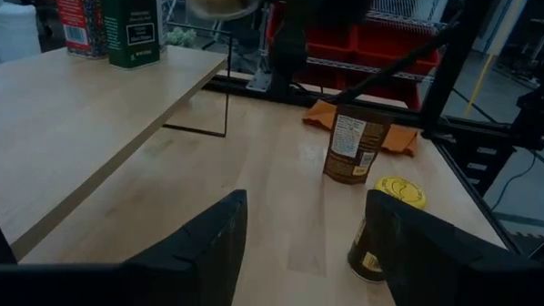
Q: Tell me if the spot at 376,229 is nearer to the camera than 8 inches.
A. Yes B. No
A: A
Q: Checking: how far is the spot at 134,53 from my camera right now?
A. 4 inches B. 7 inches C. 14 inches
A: C
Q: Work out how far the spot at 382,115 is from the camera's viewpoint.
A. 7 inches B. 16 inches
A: B
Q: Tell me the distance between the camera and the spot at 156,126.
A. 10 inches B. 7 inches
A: A
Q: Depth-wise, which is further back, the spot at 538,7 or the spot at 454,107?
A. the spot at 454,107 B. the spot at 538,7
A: B
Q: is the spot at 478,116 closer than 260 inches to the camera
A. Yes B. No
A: A
